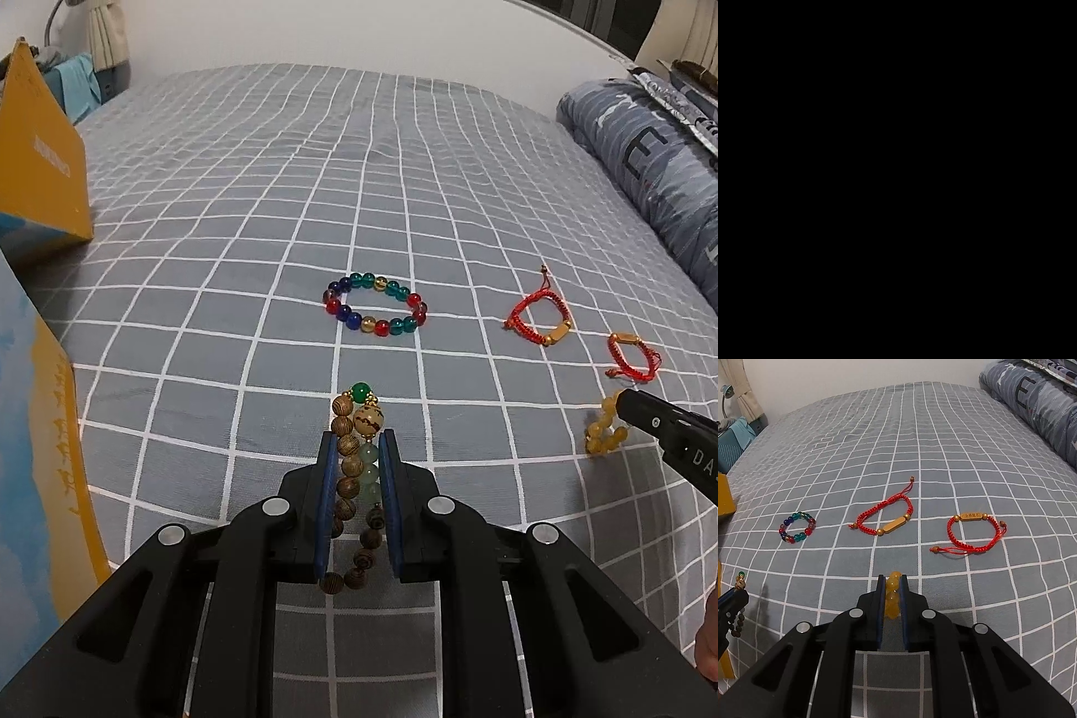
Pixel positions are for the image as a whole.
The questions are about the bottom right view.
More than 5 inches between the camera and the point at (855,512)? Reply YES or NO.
YES
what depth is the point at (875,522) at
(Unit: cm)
20.7 centimeters
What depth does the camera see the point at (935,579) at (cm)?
15.8 centimeters
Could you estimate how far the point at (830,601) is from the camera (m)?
0.152 meters
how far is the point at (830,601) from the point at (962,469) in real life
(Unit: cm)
27.8 centimeters
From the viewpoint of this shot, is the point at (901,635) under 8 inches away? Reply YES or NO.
YES
